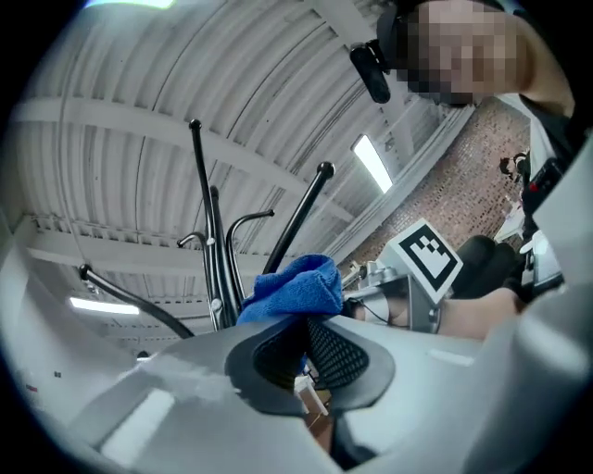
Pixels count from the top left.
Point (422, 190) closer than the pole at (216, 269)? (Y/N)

N

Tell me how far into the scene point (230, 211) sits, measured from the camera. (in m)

1.693m

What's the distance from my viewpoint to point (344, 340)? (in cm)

6.8cm

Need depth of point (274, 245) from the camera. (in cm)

266.6cm

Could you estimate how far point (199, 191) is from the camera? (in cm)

130.5cm

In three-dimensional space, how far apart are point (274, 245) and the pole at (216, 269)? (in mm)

2546mm

